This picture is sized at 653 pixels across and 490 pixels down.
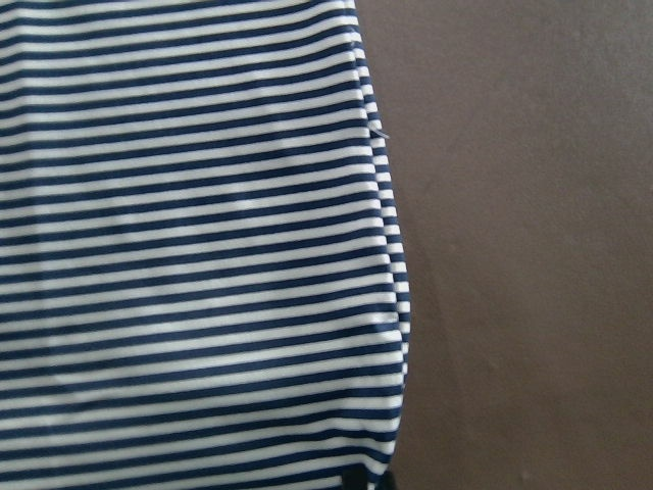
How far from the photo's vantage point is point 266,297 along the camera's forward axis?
0.157 m

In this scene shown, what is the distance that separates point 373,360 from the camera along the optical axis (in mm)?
150

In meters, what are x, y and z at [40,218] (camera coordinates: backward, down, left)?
(-0.158, -0.008, 0.097)

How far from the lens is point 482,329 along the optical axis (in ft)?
0.528

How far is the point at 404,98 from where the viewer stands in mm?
167

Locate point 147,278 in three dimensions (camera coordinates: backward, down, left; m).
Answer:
(-0.158, 0.012, 0.060)

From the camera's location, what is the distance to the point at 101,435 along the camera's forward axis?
5.81 inches

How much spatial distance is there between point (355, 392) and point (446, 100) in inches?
4.12

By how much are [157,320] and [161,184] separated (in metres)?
0.046

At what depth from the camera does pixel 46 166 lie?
16.0 centimetres

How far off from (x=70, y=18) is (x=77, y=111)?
0.111ft

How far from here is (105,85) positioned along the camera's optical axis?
165 mm

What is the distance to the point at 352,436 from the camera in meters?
0.149

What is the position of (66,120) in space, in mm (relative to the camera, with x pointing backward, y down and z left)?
(-163, -42, 90)

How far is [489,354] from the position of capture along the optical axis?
160 mm

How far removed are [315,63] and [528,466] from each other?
0.155 meters

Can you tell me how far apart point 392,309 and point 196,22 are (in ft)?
0.395

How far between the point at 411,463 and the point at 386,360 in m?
0.038
